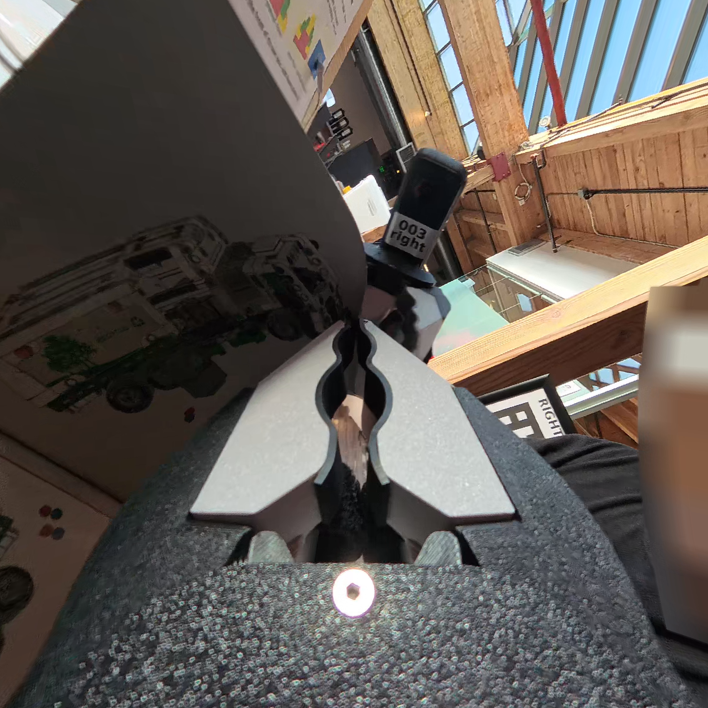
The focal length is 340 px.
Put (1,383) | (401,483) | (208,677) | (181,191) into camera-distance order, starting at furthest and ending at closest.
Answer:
(1,383), (181,191), (401,483), (208,677)

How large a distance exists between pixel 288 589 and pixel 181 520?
0.088 ft

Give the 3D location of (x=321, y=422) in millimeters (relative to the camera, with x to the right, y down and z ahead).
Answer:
(-8, 17, 85)

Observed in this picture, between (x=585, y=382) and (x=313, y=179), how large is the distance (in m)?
3.19

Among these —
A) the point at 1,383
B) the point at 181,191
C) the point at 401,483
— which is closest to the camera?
the point at 401,483

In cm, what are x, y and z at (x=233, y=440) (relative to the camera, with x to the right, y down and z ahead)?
(-2.8, 2.1, 8.0)

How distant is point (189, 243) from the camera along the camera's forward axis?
11.4cm

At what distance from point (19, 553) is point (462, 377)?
94.3 cm

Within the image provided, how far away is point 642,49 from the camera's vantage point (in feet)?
12.63

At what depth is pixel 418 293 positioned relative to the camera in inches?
9.44

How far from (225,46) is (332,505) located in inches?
4.68

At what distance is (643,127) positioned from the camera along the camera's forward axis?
2.69 meters

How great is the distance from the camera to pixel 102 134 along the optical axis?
0.09 m

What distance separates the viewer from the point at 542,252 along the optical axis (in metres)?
4.78

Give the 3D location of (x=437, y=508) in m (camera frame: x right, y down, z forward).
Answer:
(0.016, 0.030, 0.064)

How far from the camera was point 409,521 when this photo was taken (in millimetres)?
70

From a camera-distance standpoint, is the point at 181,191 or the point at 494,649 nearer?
the point at 494,649

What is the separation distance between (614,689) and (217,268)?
0.14 m

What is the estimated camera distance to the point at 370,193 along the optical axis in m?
4.02

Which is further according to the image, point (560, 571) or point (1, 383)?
point (1, 383)

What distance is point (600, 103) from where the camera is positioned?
4.40 metres

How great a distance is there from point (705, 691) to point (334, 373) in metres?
0.42

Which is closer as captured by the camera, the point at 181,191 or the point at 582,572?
the point at 582,572
